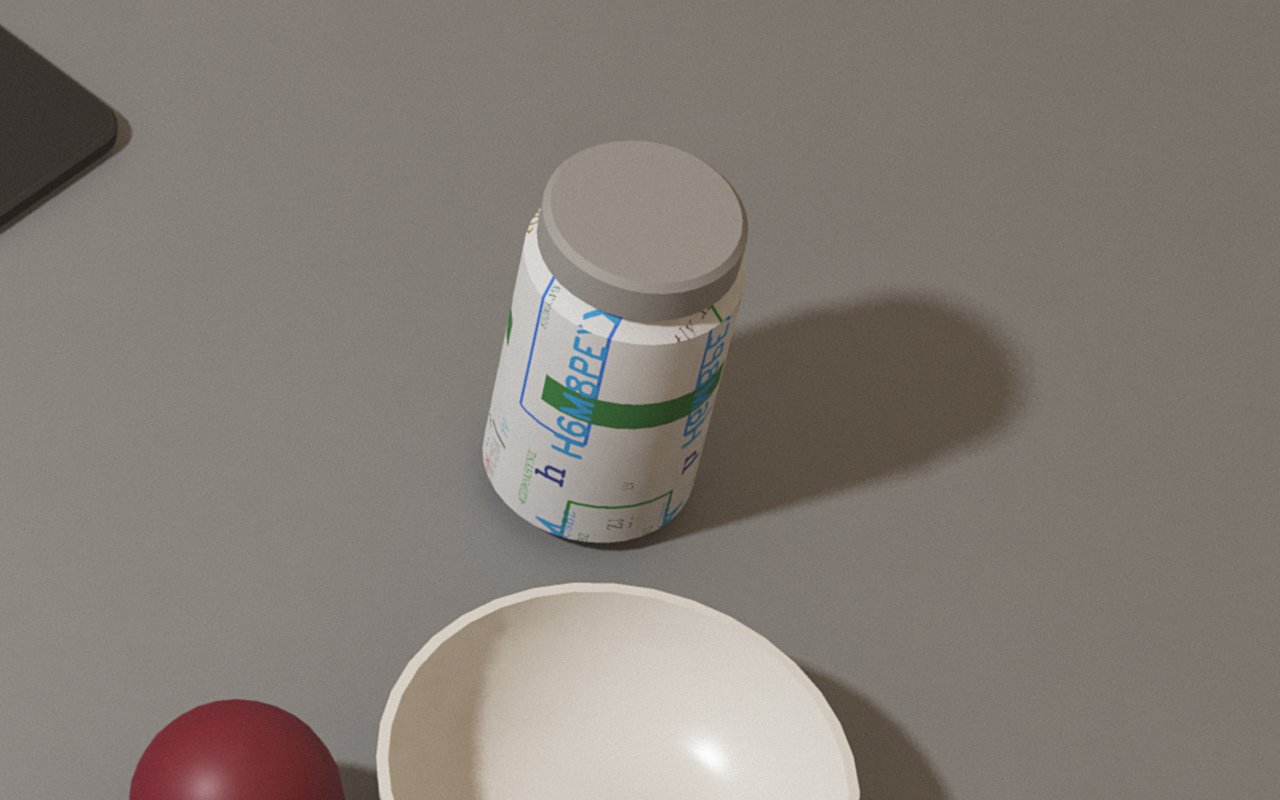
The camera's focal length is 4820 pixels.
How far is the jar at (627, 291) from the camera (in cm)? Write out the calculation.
True size ≈ 11.9 cm
Opposite edges: (566, 537), (664, 145)
Apparent size = √((664 − 566)² + (537 − 145)²) = 404 px
Depth = focal length × true size ÷ apparent size = 4820 × 11.9 ÷ 404 = 142.0 cm
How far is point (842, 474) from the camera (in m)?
1.413
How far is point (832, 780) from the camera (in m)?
1.297
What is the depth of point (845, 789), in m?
1.287
